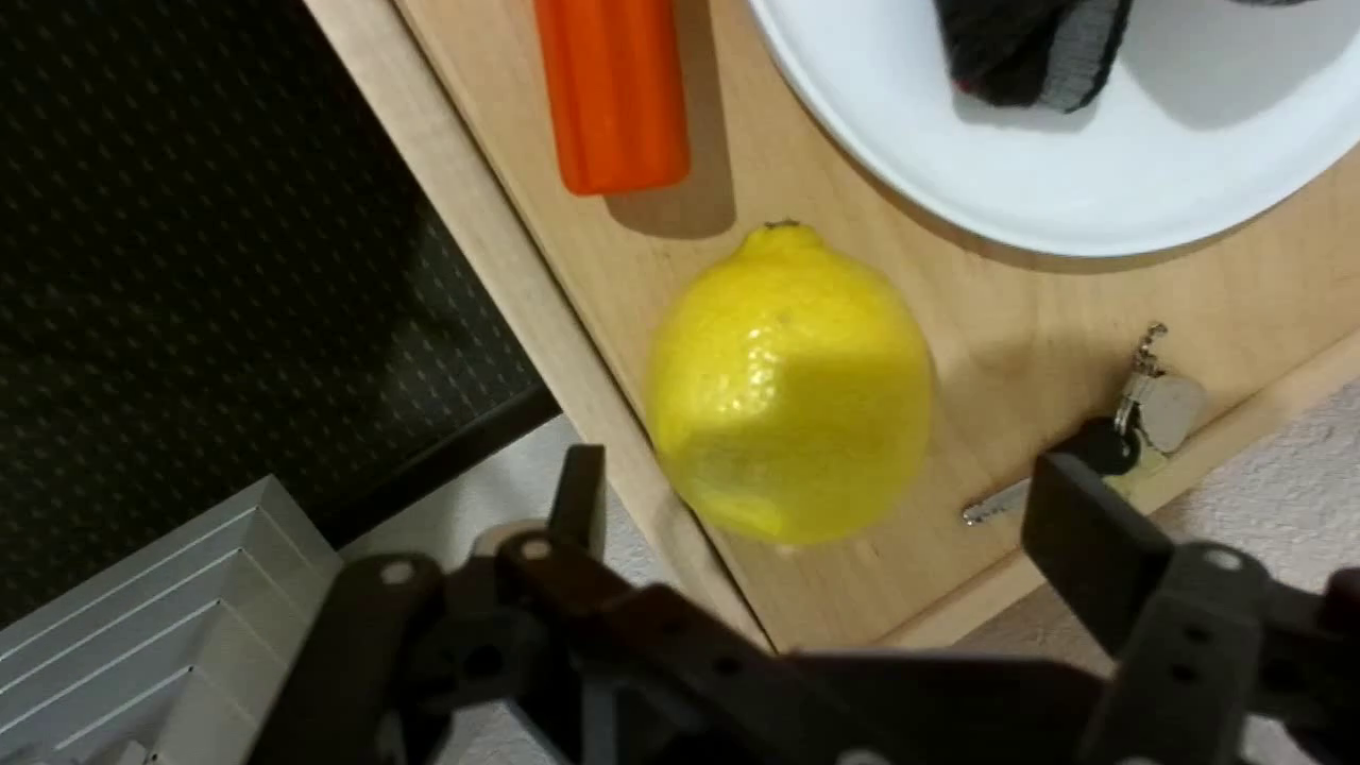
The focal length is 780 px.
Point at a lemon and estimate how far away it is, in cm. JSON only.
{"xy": [786, 402], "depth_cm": 16.2}
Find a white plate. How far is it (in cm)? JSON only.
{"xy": [1220, 120], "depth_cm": 23.5}
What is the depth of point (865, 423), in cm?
16.6
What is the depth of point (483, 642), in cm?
11.2
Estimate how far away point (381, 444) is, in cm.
95.3
